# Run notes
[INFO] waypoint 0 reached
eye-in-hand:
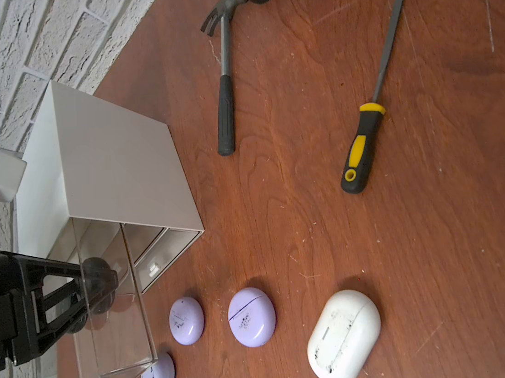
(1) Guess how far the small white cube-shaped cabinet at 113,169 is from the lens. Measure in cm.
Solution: 32.1 cm
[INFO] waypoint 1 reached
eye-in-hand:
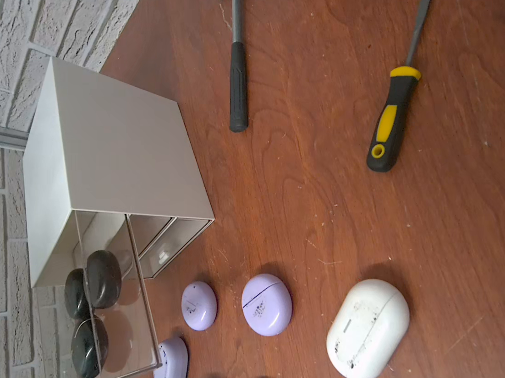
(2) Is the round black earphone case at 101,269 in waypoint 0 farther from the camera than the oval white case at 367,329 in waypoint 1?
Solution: Yes
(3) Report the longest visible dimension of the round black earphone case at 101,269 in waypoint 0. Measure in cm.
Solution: 4.8 cm
